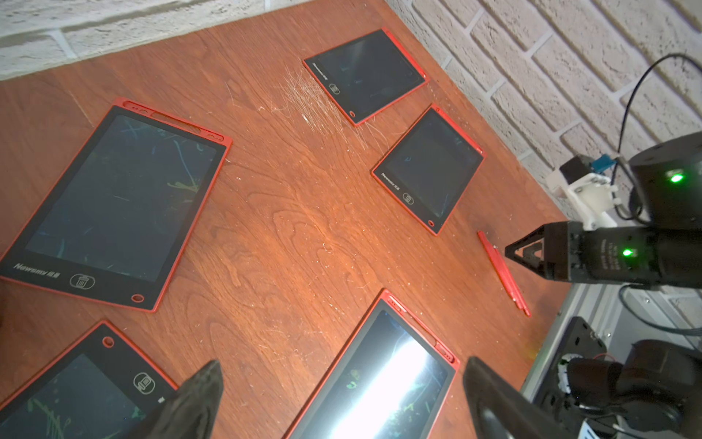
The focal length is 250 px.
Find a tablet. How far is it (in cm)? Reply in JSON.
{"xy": [98, 246], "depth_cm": 26.1}
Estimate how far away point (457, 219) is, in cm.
41.3
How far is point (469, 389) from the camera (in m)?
0.09
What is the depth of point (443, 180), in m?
0.43
